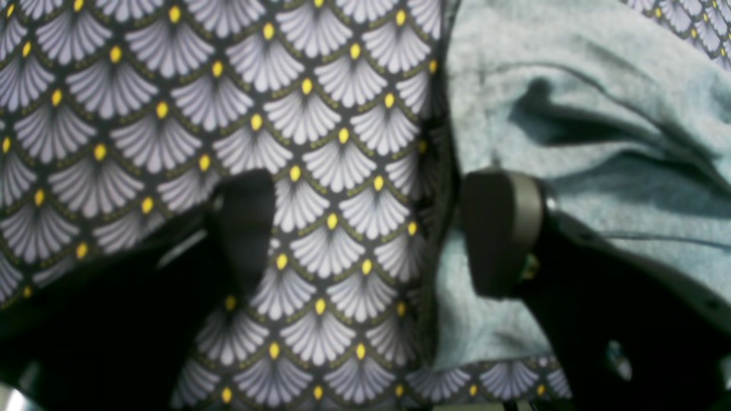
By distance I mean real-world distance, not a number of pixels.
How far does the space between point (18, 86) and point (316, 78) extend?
0.12 m

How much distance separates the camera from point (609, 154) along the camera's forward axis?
15.1 centimetres

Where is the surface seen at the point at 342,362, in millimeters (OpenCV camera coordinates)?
(-13, 70, 141)

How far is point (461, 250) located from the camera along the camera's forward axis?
142 millimetres

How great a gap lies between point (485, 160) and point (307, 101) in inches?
3.32

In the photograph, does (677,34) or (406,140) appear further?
(677,34)

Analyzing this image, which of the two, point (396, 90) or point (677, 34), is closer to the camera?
point (396, 90)

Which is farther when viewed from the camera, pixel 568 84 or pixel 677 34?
pixel 677 34

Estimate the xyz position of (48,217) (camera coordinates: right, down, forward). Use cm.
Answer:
(-12.6, 0.4, 11.9)

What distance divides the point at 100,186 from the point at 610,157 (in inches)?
9.03

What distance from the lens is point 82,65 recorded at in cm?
12.1

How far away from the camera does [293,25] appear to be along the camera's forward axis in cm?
13.5

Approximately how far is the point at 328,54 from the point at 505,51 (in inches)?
3.11

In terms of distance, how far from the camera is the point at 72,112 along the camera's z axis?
0.12m

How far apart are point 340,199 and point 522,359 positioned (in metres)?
0.12

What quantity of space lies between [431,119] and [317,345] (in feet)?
0.38

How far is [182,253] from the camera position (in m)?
0.06

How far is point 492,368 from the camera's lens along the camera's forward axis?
156 mm

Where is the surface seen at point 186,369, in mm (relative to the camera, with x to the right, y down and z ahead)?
(-77, 67, 128)

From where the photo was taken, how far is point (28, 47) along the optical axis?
0.12 meters

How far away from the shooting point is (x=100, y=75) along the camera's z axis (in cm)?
12.2
